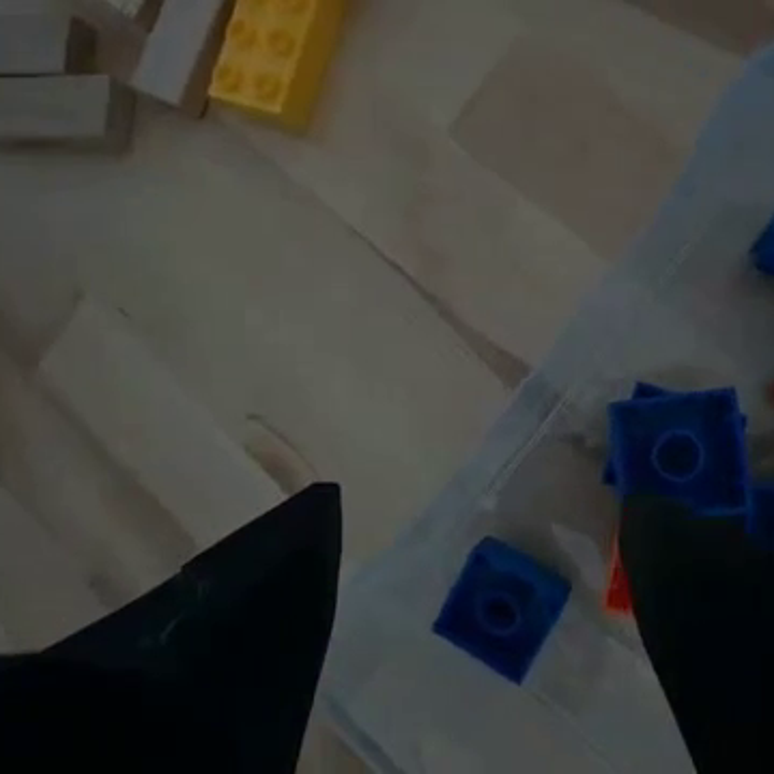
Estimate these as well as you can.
Of the two sideways gaps around the small blue block at (506, 603), is the gap to the left border the larger one?
1: no 2: yes
=> 2
If someone accidentally deleted half the image and the small blue block at (506, 603) vanished, which half went, left or right?
1: left 2: right
=> 2
